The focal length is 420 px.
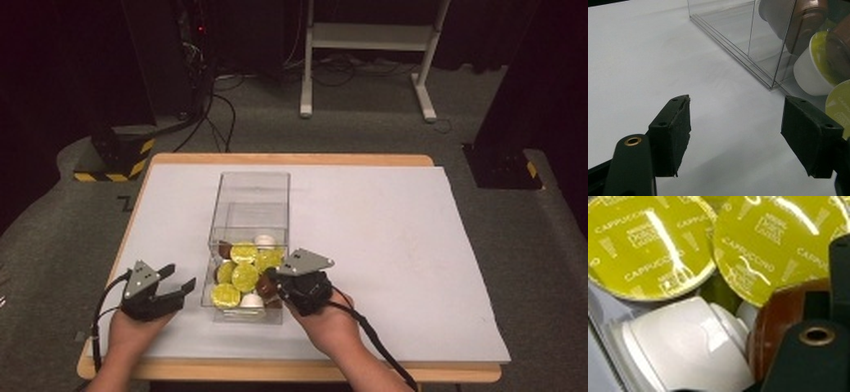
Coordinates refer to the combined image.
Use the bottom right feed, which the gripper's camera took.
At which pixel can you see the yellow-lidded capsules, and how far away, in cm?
(781, 230), 15.3 cm

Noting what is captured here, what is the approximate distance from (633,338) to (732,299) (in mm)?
42

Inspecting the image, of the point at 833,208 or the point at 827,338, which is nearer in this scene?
the point at 827,338

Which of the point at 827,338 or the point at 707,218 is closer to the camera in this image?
the point at 827,338

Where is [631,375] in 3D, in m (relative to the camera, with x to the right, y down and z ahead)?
(-0.023, 0.022, 0.130)

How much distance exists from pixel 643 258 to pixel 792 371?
0.105 m

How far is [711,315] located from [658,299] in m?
0.025

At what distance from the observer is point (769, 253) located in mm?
154

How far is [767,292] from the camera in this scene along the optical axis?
154 millimetres

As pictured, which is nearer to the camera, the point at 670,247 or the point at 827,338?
the point at 827,338

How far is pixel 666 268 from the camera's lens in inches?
6.26

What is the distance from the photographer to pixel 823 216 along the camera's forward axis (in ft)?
0.489

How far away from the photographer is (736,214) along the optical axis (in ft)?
0.517

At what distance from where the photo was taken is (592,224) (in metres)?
0.165

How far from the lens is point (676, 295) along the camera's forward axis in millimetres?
155

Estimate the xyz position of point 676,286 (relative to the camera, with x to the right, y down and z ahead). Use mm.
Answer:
(-14, -3, 156)

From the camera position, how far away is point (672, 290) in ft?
0.510
